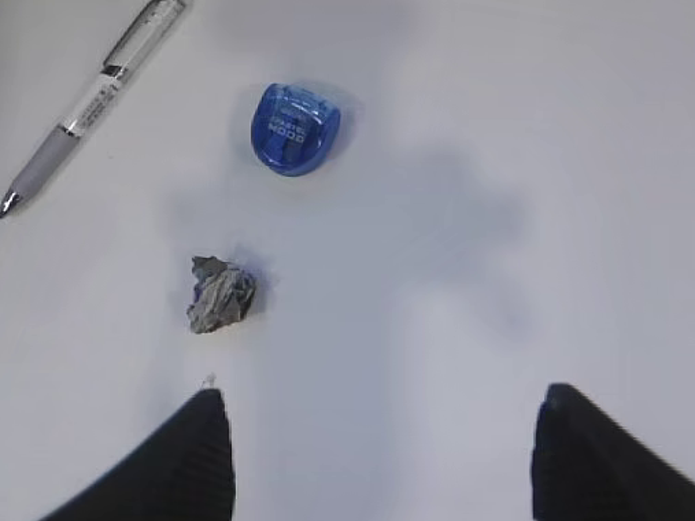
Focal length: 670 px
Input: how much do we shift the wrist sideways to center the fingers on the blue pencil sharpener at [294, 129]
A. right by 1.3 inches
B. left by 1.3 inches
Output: B. left by 1.3 inches
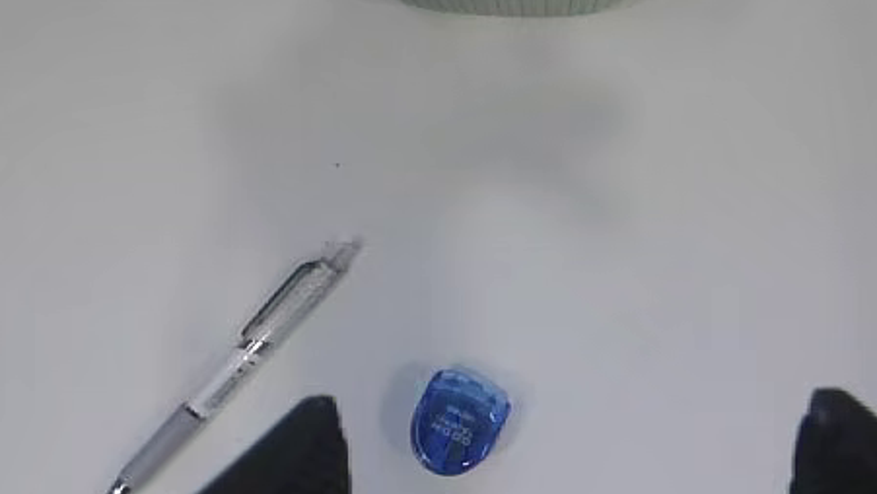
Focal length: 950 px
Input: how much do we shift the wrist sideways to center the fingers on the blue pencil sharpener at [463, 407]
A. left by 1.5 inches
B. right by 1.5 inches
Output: A. left by 1.5 inches
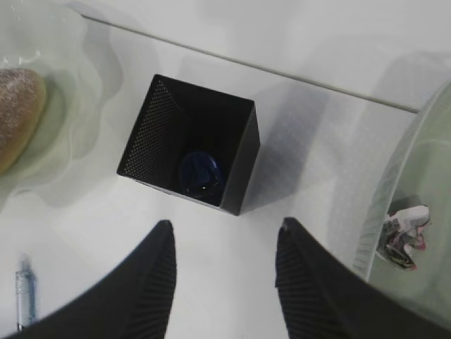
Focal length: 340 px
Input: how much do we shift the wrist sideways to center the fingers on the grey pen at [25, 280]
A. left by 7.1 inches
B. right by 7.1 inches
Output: A. left by 7.1 inches
